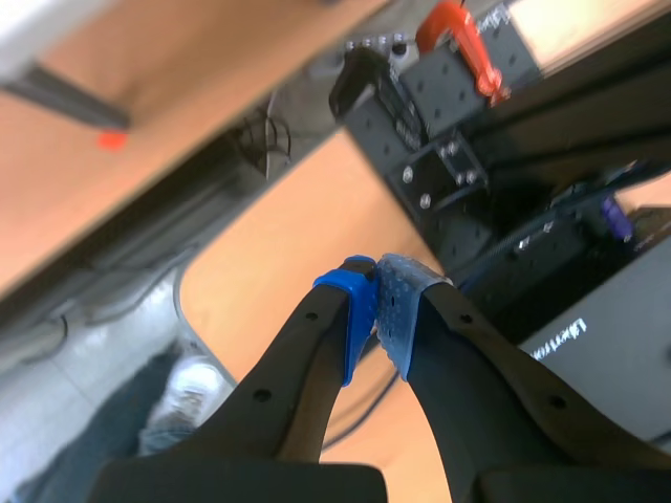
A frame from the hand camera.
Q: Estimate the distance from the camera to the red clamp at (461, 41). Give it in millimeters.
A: about 384mm
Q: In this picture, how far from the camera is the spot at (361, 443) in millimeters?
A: about 438mm
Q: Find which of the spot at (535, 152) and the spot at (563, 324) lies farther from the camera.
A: the spot at (563, 324)
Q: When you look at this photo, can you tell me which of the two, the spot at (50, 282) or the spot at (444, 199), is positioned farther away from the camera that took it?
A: the spot at (50, 282)
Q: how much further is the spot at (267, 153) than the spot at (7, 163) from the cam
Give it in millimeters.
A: about 557mm
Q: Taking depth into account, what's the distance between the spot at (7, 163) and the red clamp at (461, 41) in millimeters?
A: about 442mm
